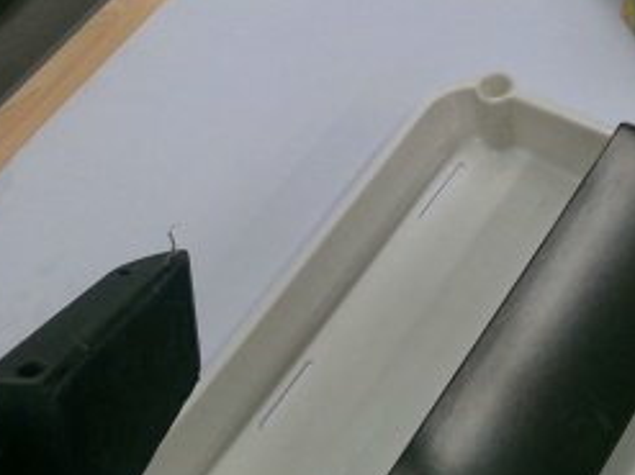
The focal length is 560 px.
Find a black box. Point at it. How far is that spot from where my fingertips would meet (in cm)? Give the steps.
Where the fingertips would meet: at (431, 278), depth ≈ 11.4 cm
Black box: at (556, 345), depth ≈ 17.0 cm
Ahead = object depth - fingertip depth = 17.0 - 11.4 = 5.6 cm
Right of the fingertips ≈ 4.3 cm
Down from the fingertips ≈ 2.4 cm
Straight-line distance = sqrt(ahead^2 + right^2 + down^2) = sqrt(5.6^2 + 4.3^2 + 2.4^2) = 7.5 cm
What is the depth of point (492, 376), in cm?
17.1
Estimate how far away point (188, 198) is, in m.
0.301
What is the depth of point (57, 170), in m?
0.336
